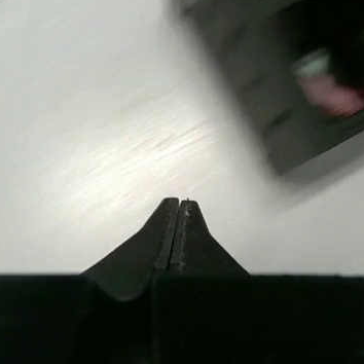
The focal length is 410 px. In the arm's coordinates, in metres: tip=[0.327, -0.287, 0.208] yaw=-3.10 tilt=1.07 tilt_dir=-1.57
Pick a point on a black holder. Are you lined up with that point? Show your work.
Black holder: pixel (285, 118)
Going straight down, the gripper lands at: (173, 225)
Gap right in the picture ≈ 0.077 m
Gap up in the picture ≈ 0.073 m
Picture right, in the arm's axes = (cos(yaw), sin(yaw)) = (cos(-3.10), sin(-3.10)) = (-0.999, -0.042)
Picture up, in the arm's axes = (-sin(yaw), cos(yaw)) = (0.042, -0.999)
Move = gap right × picture right + gap up × picture up = 0.077 × (-0.999, -0.042) + 0.073 × (0.042, -0.999) = (-0.074, -0.076) m
New position = tip + move = (0.327, -0.287) + (-0.074, -0.076) = (0.253, -0.363) m
Length of the move = √((-0.074)² + (-0.076)²) = 0.106 m
Lined up (within 0.02 m)? 0.106 ≥ 0.02, so no
